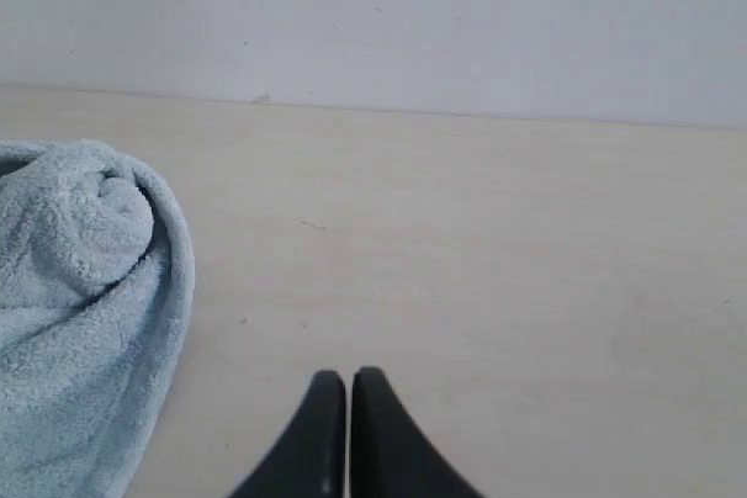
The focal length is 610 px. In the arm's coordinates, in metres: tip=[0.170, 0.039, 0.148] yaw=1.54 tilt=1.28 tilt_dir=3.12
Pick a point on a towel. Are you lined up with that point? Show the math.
Towel: at (56, 338)
Spot straight below the gripper: below the image
Error right in the image ≈ -0.156 m
Error up in the image ≈ 0.156 m
Image right, in the arm's axes = (cos(yaw), sin(yaw)) = (cos(1.54), sin(1.54)) = (0.031, 1.000)
Image up, in the arm's axes = (-sin(yaw), cos(yaw)) = (-1.000, 0.031)
Move = error right * image right + error up * image up = -0.156 * (0.031, 1.000) + 0.156 * (-1.000, 0.031) = (-0.161, -0.151) m
Goal = tip + move = (0.170, 0.039) + (-0.161, -0.151) = (0.009, -0.112) m
Length of the move = sqrt((-0.161)^2 + (-0.151)^2) = 0.221 m
Lined up (within 0.02 m)? 0.221 >= 0.02, so no
